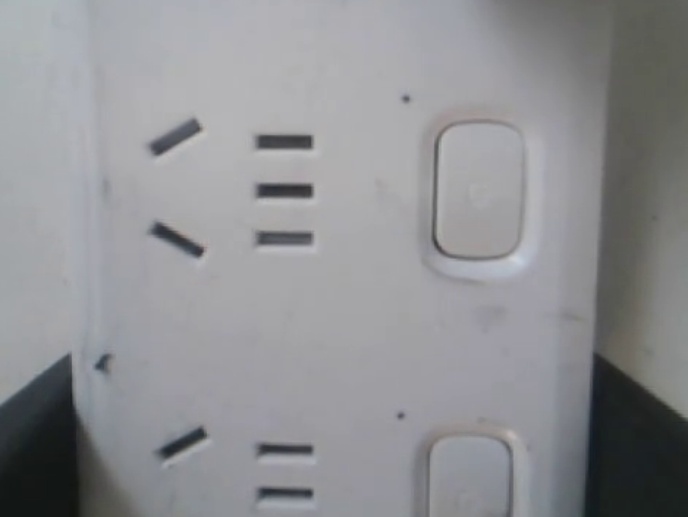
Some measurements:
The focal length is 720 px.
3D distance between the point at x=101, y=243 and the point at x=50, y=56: 4.3 centimetres
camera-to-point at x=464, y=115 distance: 7.4 centimetres
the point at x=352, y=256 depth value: 7.7 centimetres
